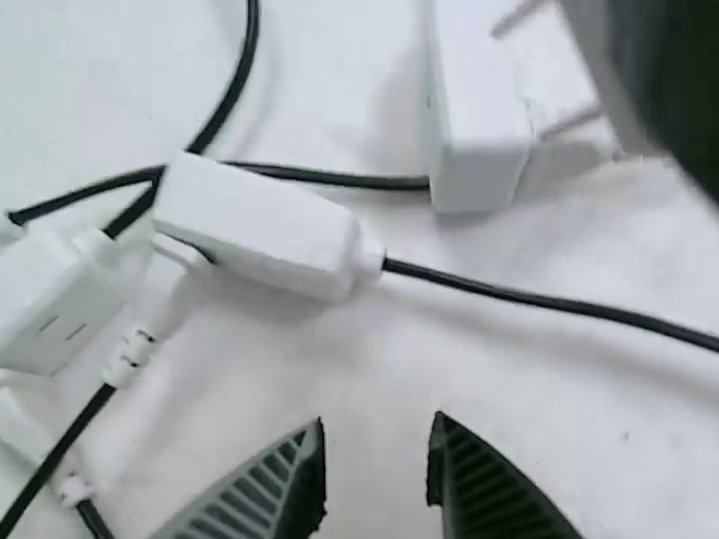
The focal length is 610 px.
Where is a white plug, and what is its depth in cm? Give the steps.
Position in the image: (267, 236)
Edge pixels: (158, 197), (380, 265)
Span in the image = √((380 − 158)² + (265 − 197)²) = 232 px
Real span ≈ 5.2 cm
Depth = focal length × real span ÷ span in the image = 610 × 5.2 ÷ 232 = 13.7 cm
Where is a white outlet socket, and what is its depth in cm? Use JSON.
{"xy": [18, 307], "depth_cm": 14.1}
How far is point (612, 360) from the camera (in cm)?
13.3
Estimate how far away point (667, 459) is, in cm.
13.1
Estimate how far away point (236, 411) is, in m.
0.14
